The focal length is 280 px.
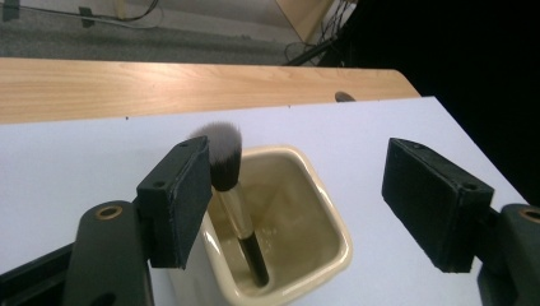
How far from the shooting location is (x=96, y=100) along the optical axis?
11.40 inches

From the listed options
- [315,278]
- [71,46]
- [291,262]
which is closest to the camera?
[315,278]

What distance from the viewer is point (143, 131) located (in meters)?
0.267

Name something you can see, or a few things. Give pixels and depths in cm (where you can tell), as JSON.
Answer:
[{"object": "cream cup", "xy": [319, 211], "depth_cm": 16.9}, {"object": "black-handled brush", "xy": [232, 191]}]

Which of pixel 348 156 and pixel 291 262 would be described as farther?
pixel 348 156

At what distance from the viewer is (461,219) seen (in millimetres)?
70

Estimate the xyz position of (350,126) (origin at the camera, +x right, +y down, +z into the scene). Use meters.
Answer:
(0.120, -0.039, 0.410)

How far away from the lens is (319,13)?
190.2cm

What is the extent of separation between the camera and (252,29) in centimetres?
172.8

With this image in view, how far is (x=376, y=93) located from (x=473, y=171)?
0.706 ft

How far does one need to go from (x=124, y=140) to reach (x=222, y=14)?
5.447 ft

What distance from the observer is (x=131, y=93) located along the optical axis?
31.1 centimetres

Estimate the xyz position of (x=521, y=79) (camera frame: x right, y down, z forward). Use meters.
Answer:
(0.820, -0.240, 0.896)

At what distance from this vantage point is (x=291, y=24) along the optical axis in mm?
1970

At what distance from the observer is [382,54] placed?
1.393 metres

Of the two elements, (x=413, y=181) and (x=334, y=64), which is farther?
(x=334, y=64)

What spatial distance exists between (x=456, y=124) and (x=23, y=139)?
66.4 centimetres

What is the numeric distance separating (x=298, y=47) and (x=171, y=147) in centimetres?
173.0
